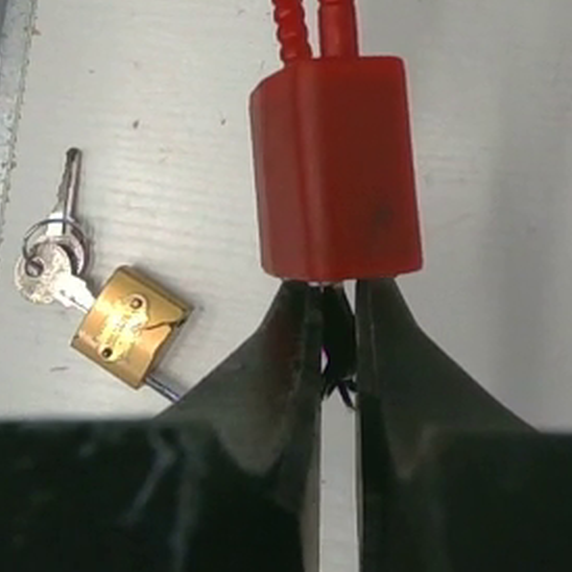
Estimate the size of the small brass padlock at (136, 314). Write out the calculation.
Real size ≈ 3.0 cm
Opposite edges: (103, 365), (157, 284)
Size in the image = √((157 - 103)² + (365 - 284)²) = 97 px
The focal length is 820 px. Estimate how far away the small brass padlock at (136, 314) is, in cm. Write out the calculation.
Distance = focal length × real size / size in the image = 820 × 3.0 / 97 = 25.4 cm
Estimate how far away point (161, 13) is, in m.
0.267
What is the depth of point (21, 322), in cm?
26.6
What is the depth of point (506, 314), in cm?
25.3
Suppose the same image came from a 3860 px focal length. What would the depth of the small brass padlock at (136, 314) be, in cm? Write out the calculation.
Distance = focal length × real size / size in the image = 3860 × 3.0 / 97 = 119.4 cm
